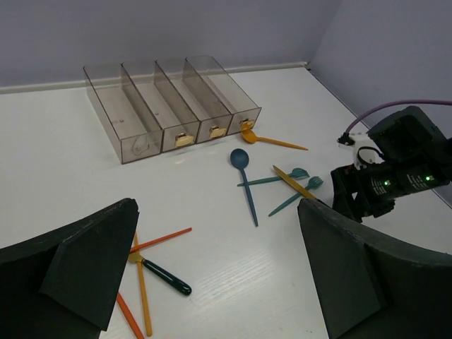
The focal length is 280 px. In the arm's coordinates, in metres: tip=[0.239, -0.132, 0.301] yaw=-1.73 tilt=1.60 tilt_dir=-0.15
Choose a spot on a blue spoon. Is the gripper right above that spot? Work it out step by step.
Blue spoon: at (239, 157)
Where the gripper would land: (170, 326)
Offset right in the image ≈ 0.099 m
Offset up in the image ≈ 0.318 m
Image right, in the arm's axes = (cos(yaw), sin(yaw)) = (cos(-1.73), sin(-1.73)) = (-0.159, -0.987)
Image up, in the arm's axes = (-sin(yaw), cos(yaw)) = (0.987, -0.159)
Move = offset right × image right + offset up × image up = 0.099 × (-0.159, -0.987) + 0.318 × (0.987, -0.159) = (0.298, -0.148) m
Target = tip + move = (0.239, -0.132) + (0.298, -0.148) = (0.537, -0.280) m
Length of the move = √(0.298² + (-0.148)²) = 0.333 m
Lined up (within 0.02 m)? 0.333 ≥ 0.02, so no
